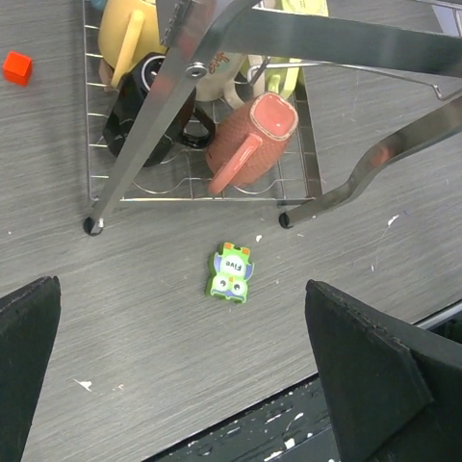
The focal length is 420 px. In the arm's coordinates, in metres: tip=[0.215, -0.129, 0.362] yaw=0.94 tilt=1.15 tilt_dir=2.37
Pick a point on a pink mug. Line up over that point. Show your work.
Pink mug: pixel (255, 130)
Where the gripper would land: (93, 325)
Offset right in the picture ≈ 0.134 m
Offset up in the picture ≈ 0.187 m
Picture right, in the arm's axes = (cos(yaw), sin(yaw)) = (cos(0.94), sin(0.94)) = (0.590, 0.808)
Picture up, in the arm's axes = (-sin(yaw), cos(yaw)) = (-0.808, 0.590)
Move = offset right · picture right + offset up · picture up = 0.134 · (0.590, 0.808) + 0.187 · (-0.808, 0.590) = (-0.072, 0.219) m
Goal = tip + move = (0.215, -0.129) + (-0.072, 0.219) = (0.143, 0.090) m
Length of the move = √((-0.072)² + 0.219²) = 0.231 m
Lined up already (within 0.02 m)? 0.231 ≥ 0.02, so no
